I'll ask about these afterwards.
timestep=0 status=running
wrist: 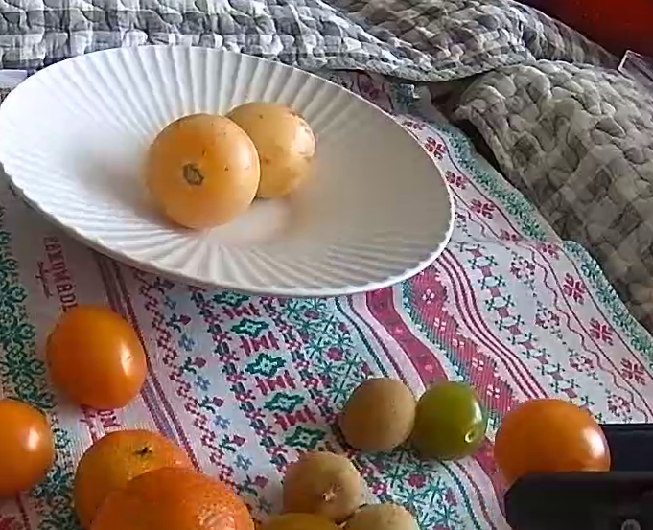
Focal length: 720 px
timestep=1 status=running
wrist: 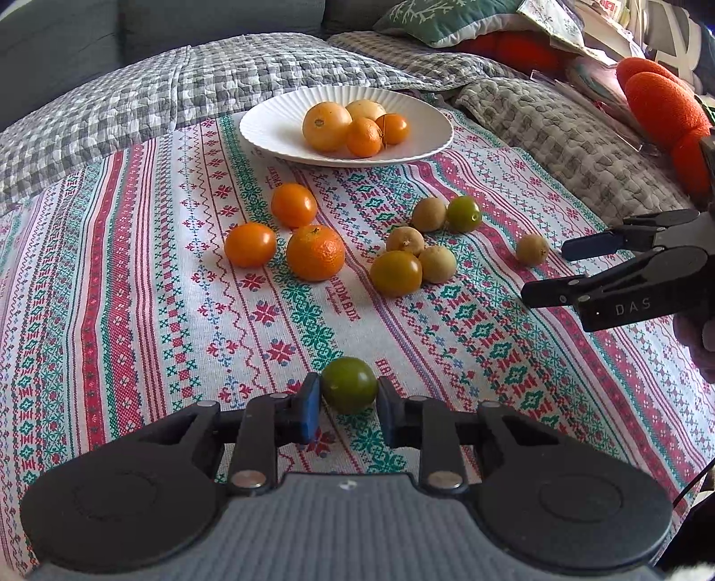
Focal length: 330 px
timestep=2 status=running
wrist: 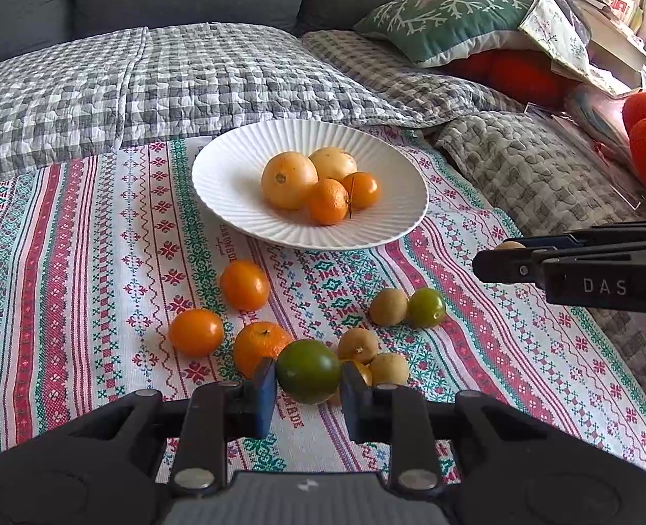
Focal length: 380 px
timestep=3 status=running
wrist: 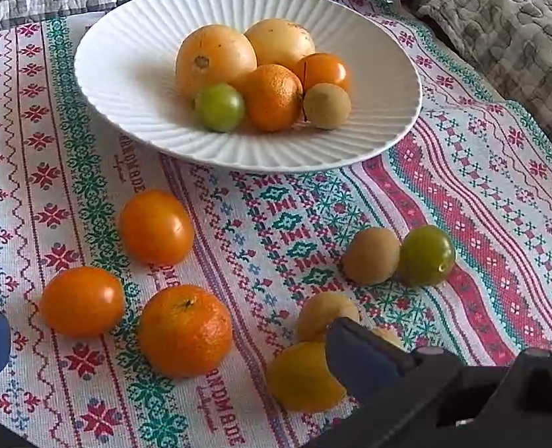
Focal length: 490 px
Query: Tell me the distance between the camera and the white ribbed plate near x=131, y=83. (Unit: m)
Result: 0.277
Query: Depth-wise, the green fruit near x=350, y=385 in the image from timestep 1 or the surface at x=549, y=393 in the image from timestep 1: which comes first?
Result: green fruit near x=350, y=385 in the image from timestep 1
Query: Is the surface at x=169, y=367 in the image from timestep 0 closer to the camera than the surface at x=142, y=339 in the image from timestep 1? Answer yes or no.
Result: no
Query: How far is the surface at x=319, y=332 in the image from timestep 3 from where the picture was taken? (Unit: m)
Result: 0.198
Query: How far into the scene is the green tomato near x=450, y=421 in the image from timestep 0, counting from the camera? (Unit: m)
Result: 0.256
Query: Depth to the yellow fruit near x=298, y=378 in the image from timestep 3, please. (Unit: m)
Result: 0.182
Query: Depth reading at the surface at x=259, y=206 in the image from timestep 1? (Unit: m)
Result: 0.265
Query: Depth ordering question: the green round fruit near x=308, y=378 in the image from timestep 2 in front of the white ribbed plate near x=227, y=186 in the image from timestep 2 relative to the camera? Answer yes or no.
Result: yes
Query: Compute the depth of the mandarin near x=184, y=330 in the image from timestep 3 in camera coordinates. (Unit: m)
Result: 0.180
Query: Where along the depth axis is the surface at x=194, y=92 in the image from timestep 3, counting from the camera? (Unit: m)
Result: 0.279
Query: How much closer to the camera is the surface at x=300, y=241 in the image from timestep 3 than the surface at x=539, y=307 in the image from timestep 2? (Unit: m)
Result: 0.054
